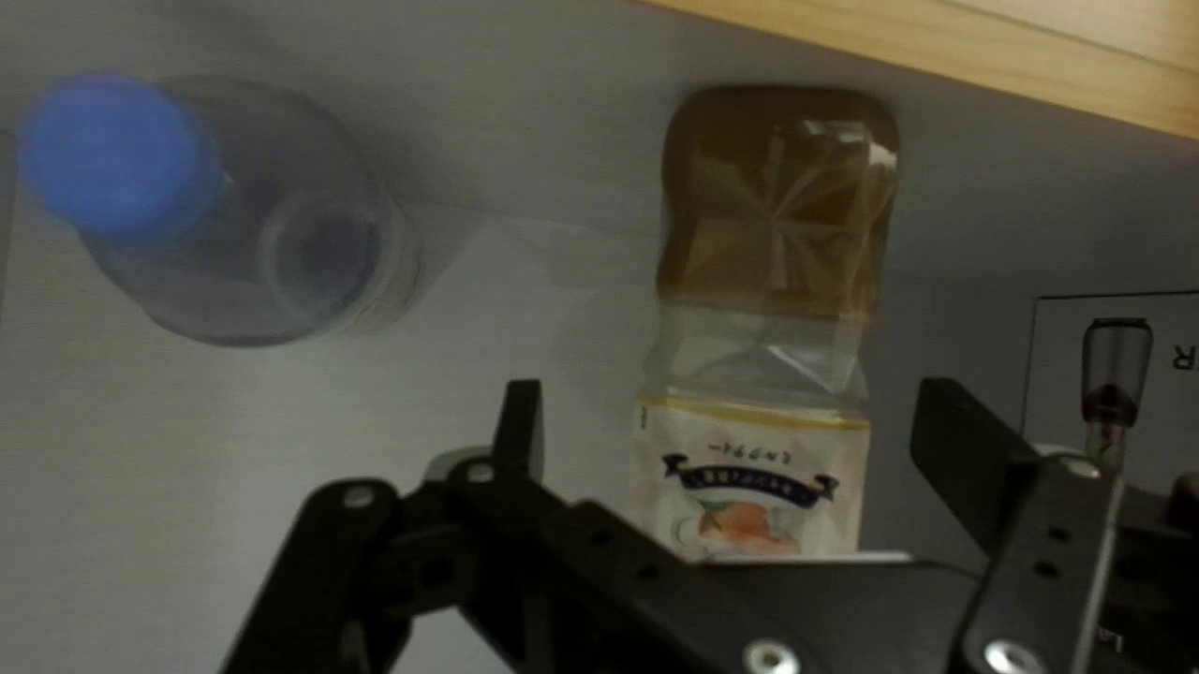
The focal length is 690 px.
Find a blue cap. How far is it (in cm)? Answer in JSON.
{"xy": [121, 153], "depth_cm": 12.7}
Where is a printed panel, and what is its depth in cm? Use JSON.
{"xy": [1119, 375], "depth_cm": 42.6}
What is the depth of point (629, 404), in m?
0.41
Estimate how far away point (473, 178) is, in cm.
30.2
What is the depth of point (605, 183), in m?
0.28
